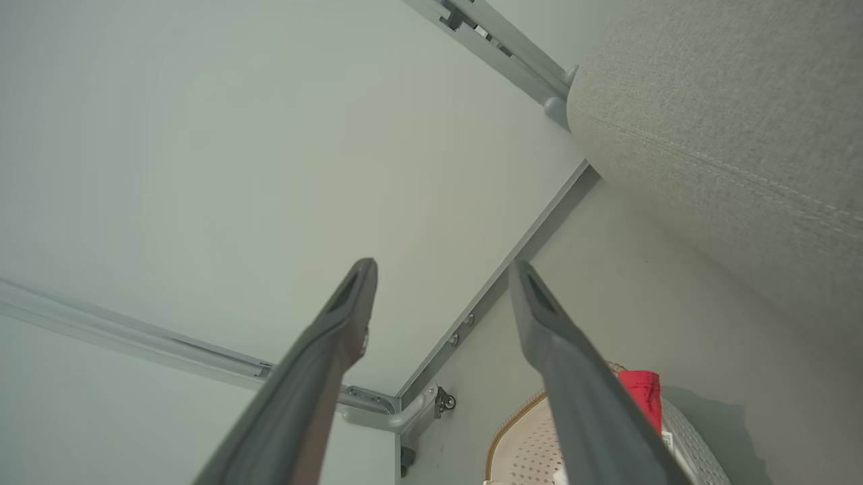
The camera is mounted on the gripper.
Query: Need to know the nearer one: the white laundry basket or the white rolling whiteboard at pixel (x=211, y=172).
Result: white laundry basket
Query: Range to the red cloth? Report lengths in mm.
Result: 326
